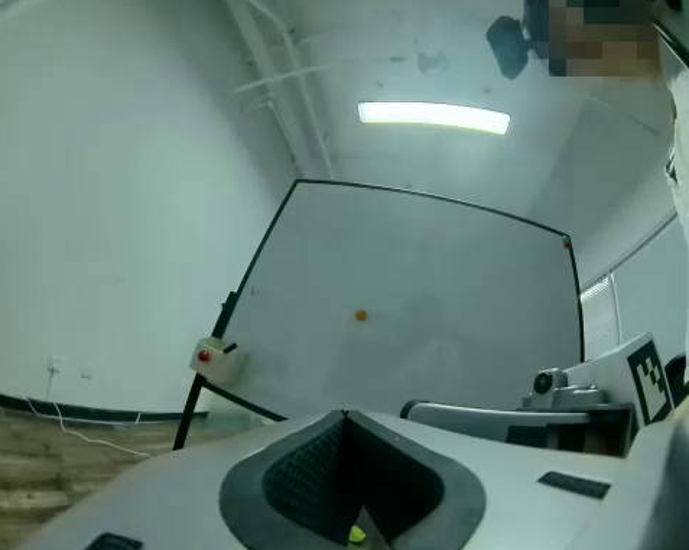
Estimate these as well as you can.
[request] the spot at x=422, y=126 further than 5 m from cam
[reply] no
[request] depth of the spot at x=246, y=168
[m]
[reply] 2.159 m
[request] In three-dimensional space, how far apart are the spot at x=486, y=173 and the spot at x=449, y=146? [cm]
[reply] 59.4 cm
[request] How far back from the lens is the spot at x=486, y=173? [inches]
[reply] 94.4 in
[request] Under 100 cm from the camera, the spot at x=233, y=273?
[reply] no
